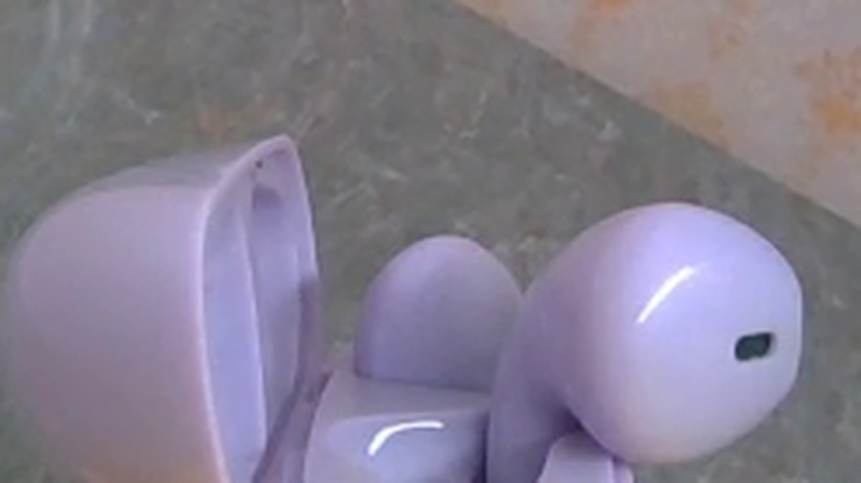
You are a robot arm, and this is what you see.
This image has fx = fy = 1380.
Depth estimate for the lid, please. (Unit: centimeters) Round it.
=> 7 cm
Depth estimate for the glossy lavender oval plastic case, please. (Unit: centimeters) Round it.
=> 8 cm
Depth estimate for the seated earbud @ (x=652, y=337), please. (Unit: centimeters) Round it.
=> 8 cm
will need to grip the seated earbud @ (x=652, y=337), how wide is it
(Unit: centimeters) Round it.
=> 2 cm
